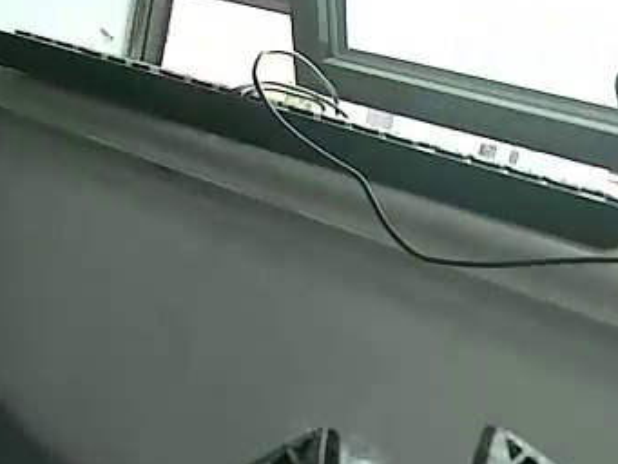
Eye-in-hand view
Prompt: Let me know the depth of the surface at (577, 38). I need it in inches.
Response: 27.4 in.

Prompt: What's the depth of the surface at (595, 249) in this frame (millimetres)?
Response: 347 mm.

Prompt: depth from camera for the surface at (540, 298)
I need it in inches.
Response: 14.0 in.

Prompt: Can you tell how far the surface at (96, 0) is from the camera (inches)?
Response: 26.7 in.

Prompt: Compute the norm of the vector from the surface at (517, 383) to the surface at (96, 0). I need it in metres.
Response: 0.463 m.

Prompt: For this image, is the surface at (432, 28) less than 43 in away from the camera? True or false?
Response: True.

